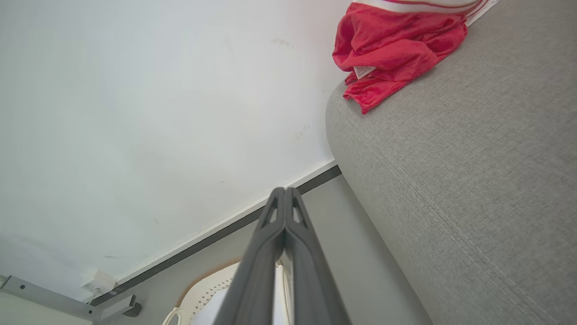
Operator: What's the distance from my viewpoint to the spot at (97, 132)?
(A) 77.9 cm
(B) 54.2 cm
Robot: B
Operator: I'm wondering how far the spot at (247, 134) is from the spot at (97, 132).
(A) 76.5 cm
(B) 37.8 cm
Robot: B
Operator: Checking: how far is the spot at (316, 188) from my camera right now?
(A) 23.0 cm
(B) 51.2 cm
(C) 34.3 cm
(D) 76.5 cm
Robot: D
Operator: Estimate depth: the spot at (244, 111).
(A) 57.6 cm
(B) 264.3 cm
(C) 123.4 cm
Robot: A
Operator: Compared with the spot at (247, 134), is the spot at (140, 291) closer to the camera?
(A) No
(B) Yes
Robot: A
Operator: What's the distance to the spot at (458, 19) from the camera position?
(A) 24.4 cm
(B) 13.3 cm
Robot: A
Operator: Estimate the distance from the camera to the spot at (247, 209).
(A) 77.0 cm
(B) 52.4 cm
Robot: A
